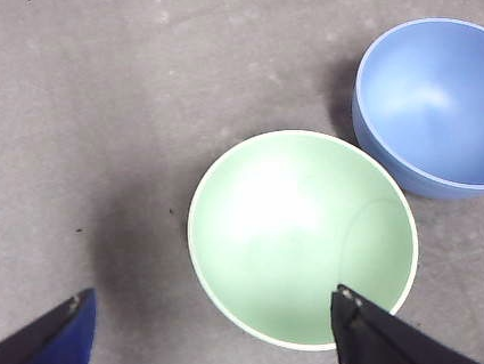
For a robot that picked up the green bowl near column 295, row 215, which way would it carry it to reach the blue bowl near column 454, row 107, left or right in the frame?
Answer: right
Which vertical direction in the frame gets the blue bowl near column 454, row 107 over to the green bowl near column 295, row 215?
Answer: down
